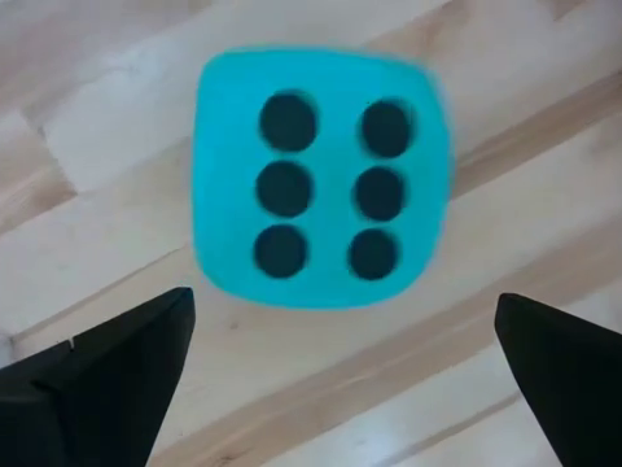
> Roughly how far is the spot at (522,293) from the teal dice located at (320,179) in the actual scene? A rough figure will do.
16 centimeters.
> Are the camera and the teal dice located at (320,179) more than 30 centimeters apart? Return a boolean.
False
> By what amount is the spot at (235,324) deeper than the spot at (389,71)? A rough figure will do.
9 centimeters.
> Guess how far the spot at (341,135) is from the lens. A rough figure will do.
12 centimeters.
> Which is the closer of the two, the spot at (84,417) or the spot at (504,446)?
The spot at (84,417).
